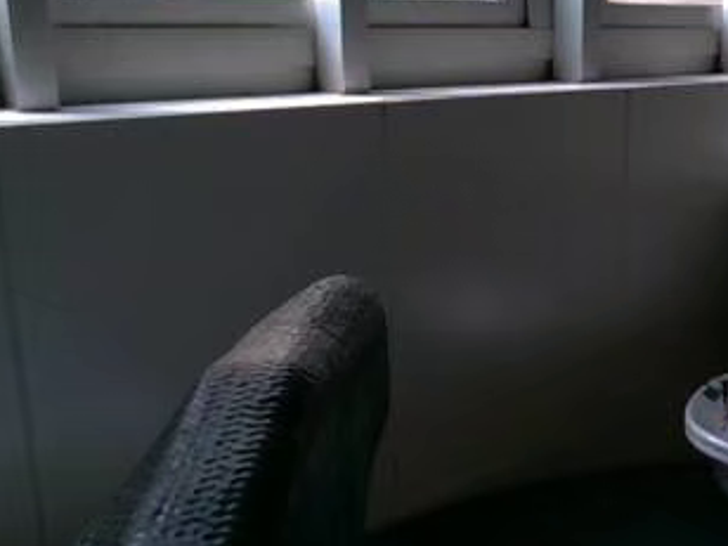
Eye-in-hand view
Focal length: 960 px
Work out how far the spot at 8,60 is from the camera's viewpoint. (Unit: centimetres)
48 centimetres
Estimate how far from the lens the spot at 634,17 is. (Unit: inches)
29 inches
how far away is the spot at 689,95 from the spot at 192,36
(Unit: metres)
0.34 metres
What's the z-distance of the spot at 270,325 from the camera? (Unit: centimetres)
9 centimetres
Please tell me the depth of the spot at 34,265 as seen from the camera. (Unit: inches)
17 inches
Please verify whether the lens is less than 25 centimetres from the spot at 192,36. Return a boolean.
false
